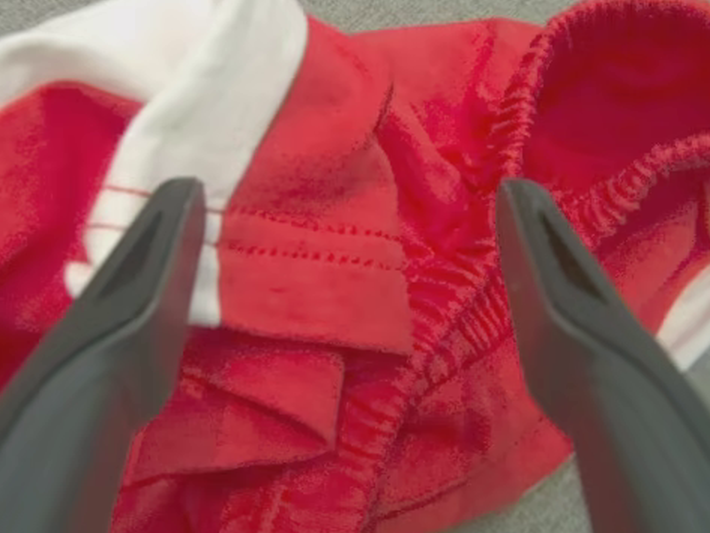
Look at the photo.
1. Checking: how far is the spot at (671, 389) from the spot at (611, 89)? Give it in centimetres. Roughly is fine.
~12cm.
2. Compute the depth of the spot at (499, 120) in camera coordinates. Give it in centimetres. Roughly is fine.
~16cm.
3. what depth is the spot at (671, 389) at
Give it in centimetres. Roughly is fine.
~8cm.
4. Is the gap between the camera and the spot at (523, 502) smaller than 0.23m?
Yes.
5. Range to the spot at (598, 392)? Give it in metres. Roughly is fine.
~0.08m.
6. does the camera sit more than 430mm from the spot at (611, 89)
No.
